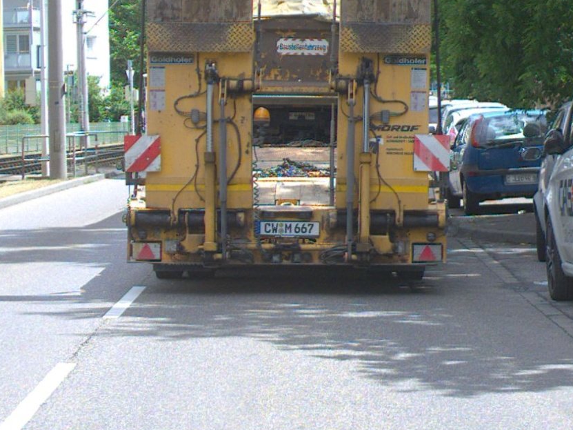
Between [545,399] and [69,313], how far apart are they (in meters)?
5.69

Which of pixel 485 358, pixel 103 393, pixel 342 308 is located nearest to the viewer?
pixel 103 393

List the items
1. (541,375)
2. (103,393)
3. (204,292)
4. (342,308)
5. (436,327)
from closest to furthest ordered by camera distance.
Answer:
(103,393) < (541,375) < (436,327) < (342,308) < (204,292)

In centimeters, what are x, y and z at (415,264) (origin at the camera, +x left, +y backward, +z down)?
(-100, -1841, 38)

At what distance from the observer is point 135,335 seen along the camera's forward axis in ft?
50.8

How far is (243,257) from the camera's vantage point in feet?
59.7

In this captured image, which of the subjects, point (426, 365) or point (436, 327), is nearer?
point (426, 365)

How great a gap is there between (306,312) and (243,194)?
3.76ft

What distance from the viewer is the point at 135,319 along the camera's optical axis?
16.6 metres

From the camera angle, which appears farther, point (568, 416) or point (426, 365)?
point (426, 365)

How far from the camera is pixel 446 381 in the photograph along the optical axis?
13.3 m

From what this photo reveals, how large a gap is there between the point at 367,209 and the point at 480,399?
601cm

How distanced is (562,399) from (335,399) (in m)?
1.18

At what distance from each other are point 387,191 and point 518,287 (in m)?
2.39

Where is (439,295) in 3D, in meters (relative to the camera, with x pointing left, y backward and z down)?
(-1.25, -19.34, 0.65)

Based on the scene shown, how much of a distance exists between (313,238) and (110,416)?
7.16m

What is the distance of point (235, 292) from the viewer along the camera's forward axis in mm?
19006

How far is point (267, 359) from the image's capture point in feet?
46.4

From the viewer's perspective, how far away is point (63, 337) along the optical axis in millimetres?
15476

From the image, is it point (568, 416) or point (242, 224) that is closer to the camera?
point (568, 416)

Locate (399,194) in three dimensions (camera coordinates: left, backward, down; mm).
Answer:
(-868, -18189, -154)

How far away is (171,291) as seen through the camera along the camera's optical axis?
18592mm

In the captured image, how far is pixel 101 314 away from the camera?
1706 cm
